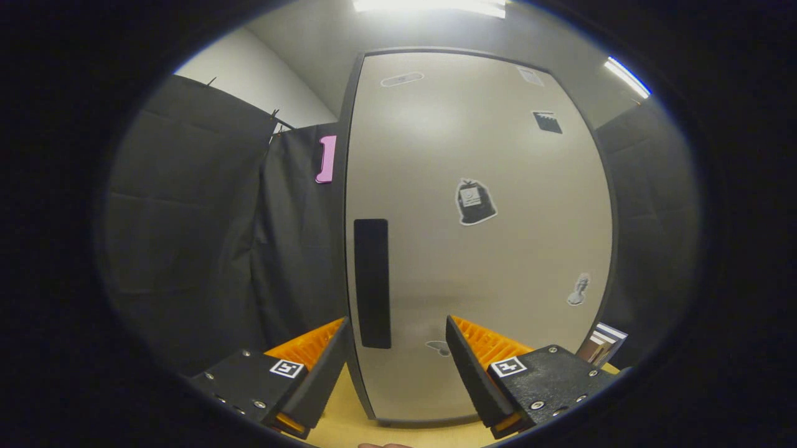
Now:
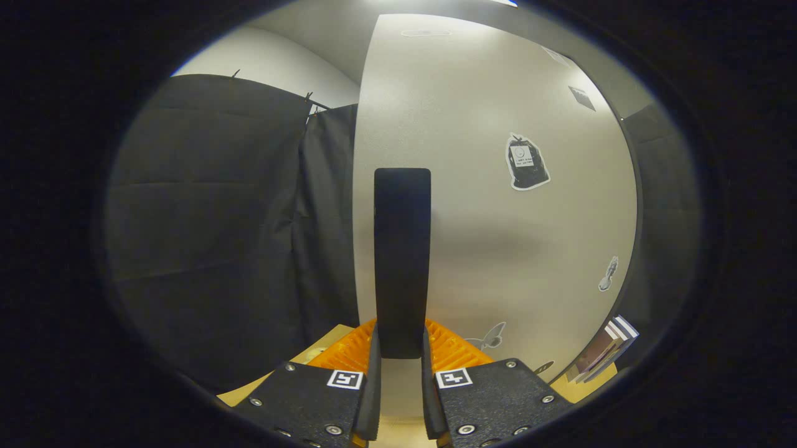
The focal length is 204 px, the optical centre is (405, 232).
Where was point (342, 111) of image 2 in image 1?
[306, 131]
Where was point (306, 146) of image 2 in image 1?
[267, 169]
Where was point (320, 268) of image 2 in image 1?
[281, 296]
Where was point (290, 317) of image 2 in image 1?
[256, 345]
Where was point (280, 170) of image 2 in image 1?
[241, 192]
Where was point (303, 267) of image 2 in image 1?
[264, 295]
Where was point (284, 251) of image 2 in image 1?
[245, 277]
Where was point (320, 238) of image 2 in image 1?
[279, 264]
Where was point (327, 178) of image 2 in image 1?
[286, 203]
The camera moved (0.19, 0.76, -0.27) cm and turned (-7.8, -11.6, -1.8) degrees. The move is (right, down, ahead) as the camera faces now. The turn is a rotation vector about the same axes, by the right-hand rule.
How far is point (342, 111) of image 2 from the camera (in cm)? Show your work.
Same point in image 1: (306, 131)
Lens distortion: too large to triangulate
Estimated depth ≈ 104.7 cm
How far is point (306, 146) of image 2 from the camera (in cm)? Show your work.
Same point in image 1: (267, 169)
Lens distortion: too large to triangulate
Estimated depth ≈ 92.6 cm
